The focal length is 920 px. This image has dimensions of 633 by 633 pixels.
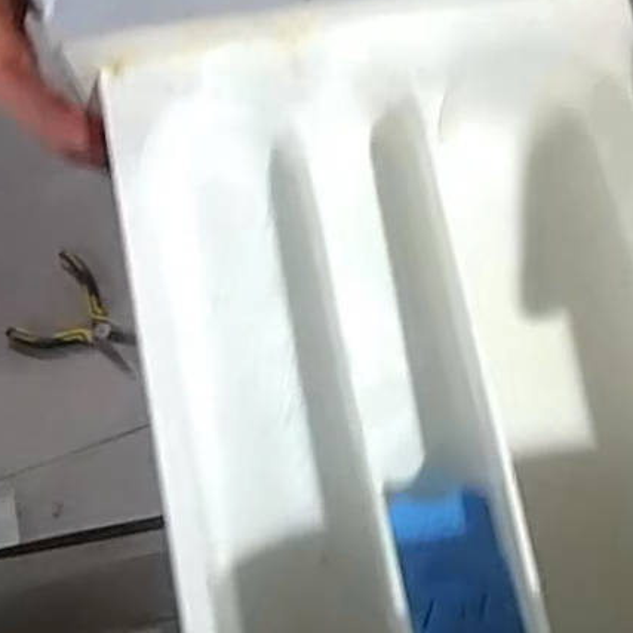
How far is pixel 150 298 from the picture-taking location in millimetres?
248

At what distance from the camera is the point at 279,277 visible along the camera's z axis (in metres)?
0.28

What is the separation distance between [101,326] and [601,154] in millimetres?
824

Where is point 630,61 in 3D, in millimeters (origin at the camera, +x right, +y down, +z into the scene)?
(91, -74, 262)

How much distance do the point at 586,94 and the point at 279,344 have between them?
0.12 metres

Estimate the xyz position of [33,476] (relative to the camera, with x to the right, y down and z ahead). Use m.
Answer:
(-0.299, 0.166, 0.986)

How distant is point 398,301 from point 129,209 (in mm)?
90

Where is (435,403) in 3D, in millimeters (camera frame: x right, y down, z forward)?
(36, 26, 283)

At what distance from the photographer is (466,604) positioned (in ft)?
0.84

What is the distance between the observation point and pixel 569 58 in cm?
27.0

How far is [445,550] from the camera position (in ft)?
0.86

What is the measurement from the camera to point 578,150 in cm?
29.5

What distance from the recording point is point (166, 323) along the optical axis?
25.2 cm

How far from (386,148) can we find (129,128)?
0.08 meters

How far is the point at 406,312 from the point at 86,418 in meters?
0.77

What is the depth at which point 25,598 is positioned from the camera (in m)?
0.36

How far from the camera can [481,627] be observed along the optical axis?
253 millimetres
